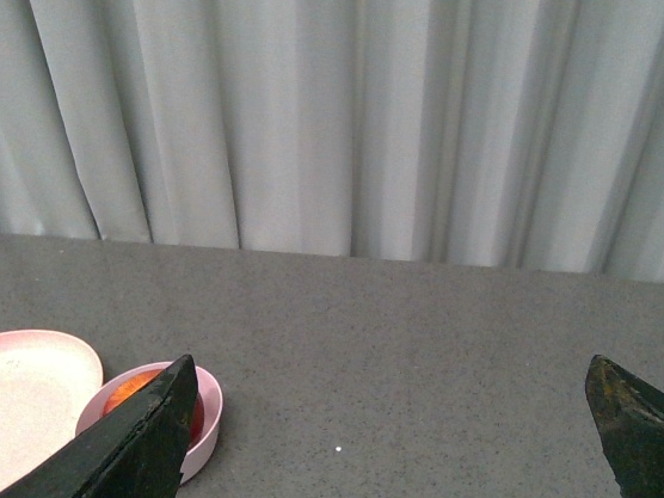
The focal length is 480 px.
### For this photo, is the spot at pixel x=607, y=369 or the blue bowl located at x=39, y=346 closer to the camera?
I can't answer that: there isn't a blue bowl in the photo.

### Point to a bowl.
x=210, y=422

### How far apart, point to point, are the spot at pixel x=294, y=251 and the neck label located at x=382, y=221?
The camera can't see the neck label from here.

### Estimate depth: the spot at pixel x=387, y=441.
430 mm

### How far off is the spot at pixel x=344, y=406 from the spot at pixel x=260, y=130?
384 mm

